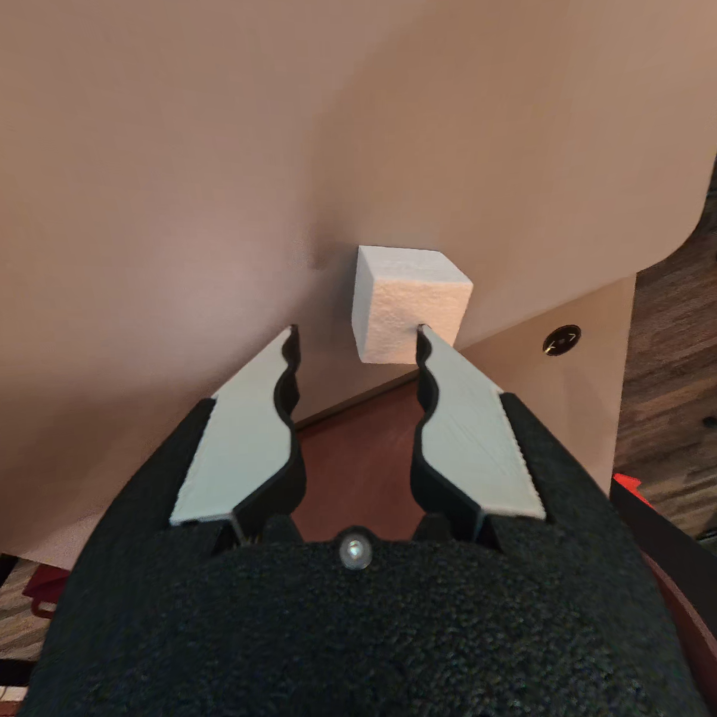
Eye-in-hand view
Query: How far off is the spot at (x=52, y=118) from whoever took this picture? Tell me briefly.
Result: The camera is separated from the spot at (x=52, y=118) by 12.5 cm.
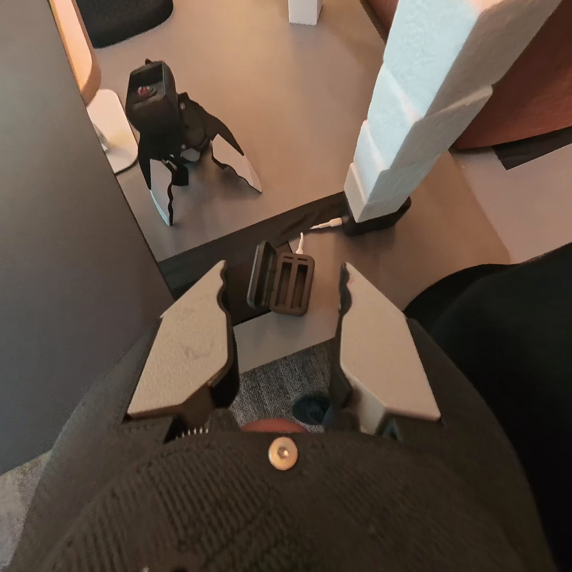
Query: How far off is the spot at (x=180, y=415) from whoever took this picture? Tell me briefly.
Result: The camera is separated from the spot at (x=180, y=415) by 6.1 cm.
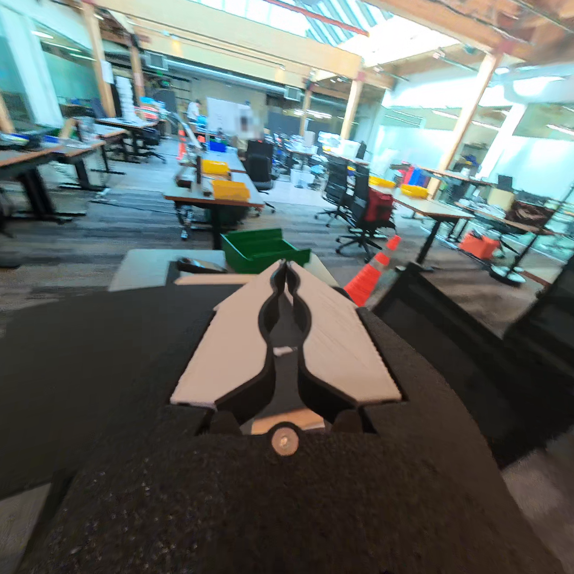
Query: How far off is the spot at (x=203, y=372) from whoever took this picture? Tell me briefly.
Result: The camera is separated from the spot at (x=203, y=372) by 7.1 cm.
